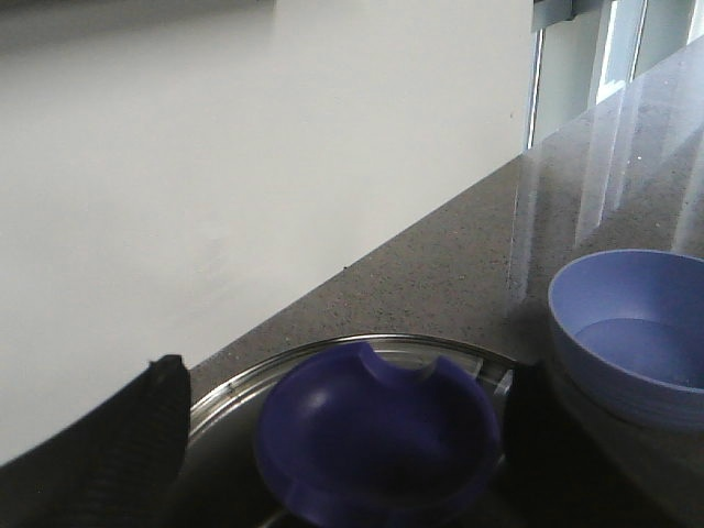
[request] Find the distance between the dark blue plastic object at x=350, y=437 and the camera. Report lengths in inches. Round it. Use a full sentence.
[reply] The depth of the dark blue plastic object at x=350, y=437 is 6 inches.
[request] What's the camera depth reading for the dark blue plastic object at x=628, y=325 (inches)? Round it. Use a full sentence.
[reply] The distance from the camera to the dark blue plastic object at x=628, y=325 is 17 inches.
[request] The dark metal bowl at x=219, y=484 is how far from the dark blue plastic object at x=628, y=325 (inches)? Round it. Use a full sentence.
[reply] The dark blue plastic object at x=628, y=325 and the dark metal bowl at x=219, y=484 are 14 inches apart.
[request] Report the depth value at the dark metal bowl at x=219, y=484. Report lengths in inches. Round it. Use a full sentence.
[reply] The dark metal bowl at x=219, y=484 appears at a camera distance of 8 inches.
